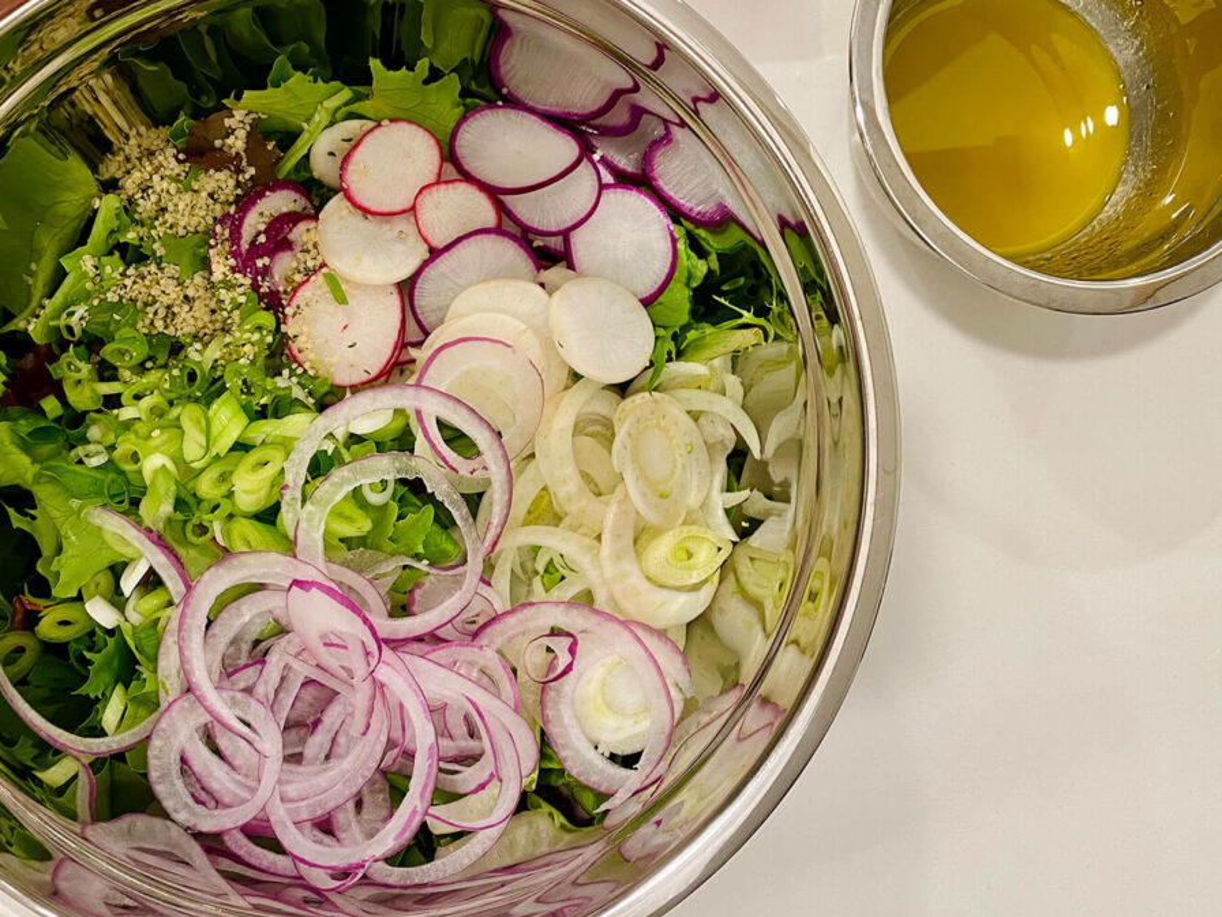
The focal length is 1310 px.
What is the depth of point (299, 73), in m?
0.342
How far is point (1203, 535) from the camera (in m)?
0.392
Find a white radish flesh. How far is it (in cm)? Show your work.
Position in the image: (506, 336)
Edges: (443, 326), (566, 363)
Size in the image = √((566 − 443)² + (363 − 326)²) = 128 px
Real size ≈ 3.4 cm
Depth = focal length × real size / size in the image = 1310 × 3.4 / 128 = 34.8 cm
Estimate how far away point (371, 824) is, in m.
0.344
